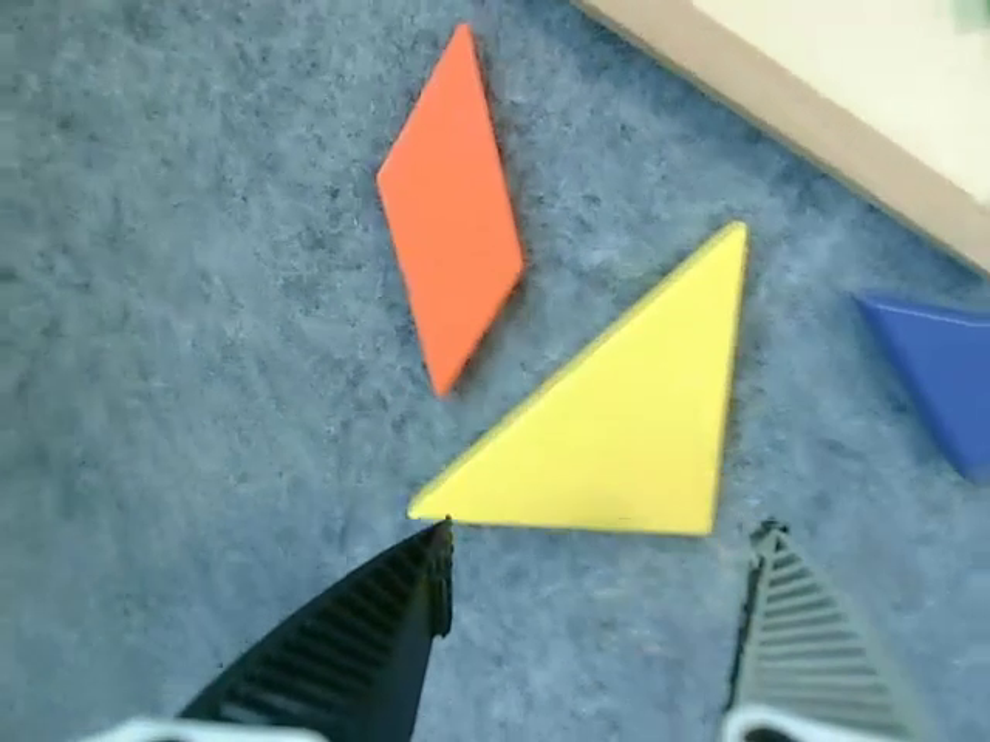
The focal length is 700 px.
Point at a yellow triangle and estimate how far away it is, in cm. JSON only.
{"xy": [619, 427], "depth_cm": 15.9}
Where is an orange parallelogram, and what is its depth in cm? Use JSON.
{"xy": [454, 232], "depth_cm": 14.8}
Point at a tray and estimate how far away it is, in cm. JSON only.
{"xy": [805, 110], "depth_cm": 13.4}
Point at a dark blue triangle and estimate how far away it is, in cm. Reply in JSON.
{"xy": [936, 373], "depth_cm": 14.6}
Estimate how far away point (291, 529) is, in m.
0.188
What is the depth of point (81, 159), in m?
0.157
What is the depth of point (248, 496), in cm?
18.5
